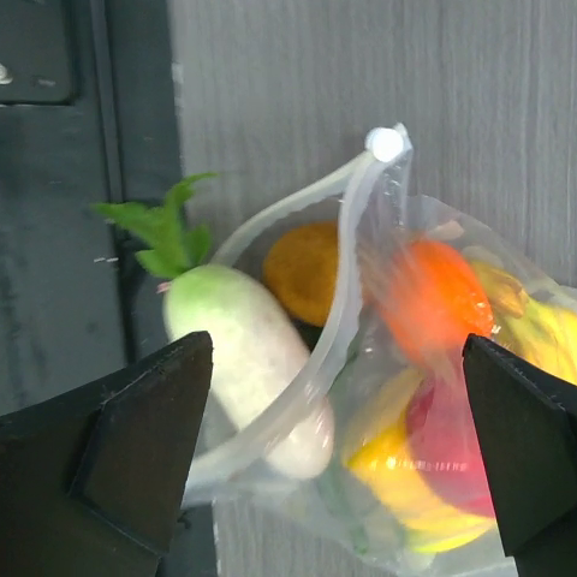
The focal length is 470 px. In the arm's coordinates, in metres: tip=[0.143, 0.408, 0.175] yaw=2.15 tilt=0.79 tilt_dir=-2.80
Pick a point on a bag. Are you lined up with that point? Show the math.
Bag: pixel (427, 277)
Going straight down, the gripper lands at: (294, 300)
Offset right in the image: about 0.070 m
Offset up in the image: about 0.013 m
Image right, in the arm's axes = (cos(yaw), sin(yaw)) = (cos(2.15), sin(2.15)) = (-0.547, 0.837)
Image up, in the arm's axes = (-sin(yaw), cos(yaw)) = (-0.837, -0.547)
Move = offset right * image right + offset up * image up = 0.070 * (-0.547, 0.837) + 0.013 * (-0.837, -0.547) = (-0.049, 0.051) m
New position = tip + move = (0.143, 0.408) + (-0.049, 0.051) = (0.094, 0.459) m
Length of the move = sqrt((-0.049)^2 + 0.051^2) = 0.071 m
Lined up (within 0.02 m)? 0.071 >= 0.02, so no
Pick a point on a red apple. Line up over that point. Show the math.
Red apple: pixel (445, 450)
Going straight down, the gripper lands at: (294, 300)
Offset right in the image: about 0.069 m
Offset up in the image: about -0.070 m
Image right, in the arm's axes = (cos(yaw), sin(yaw)) = (cos(2.15), sin(2.15)) = (-0.547, 0.837)
Image up, in the arm's axes = (-sin(yaw), cos(yaw)) = (-0.837, -0.547)
Move = offset right * image right + offset up * image up = 0.069 * (-0.547, 0.837) + (-0.070) * (-0.837, -0.547) = (0.021, 0.096) m
New position = tip + move = (0.143, 0.408) + (0.021, 0.096) = (0.164, 0.504) m
Length of the move = sqrt(0.021^2 + 0.096^2) = 0.098 m
Lined up before the move (within 0.02 m)? 0.098 >= 0.02, so no
